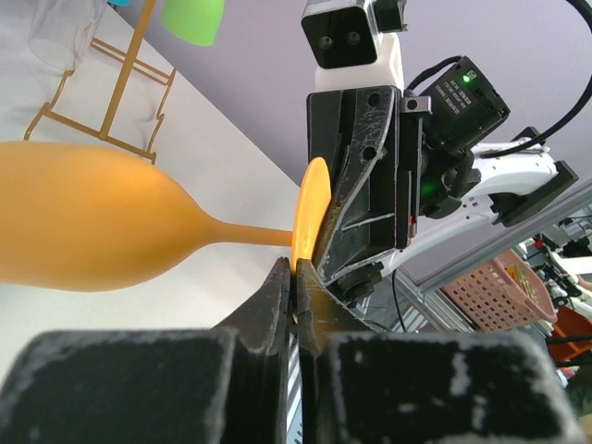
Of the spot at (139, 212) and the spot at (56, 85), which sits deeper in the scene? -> The spot at (56, 85)
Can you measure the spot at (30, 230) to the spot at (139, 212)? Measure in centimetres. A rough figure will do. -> Approximately 4 cm
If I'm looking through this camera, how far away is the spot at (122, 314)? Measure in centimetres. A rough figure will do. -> Approximately 42 cm
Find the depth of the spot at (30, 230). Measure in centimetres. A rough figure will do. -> Approximately 15 cm
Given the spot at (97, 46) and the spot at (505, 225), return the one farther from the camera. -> The spot at (97, 46)
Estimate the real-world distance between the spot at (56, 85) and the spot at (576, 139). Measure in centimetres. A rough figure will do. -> Approximately 92 cm
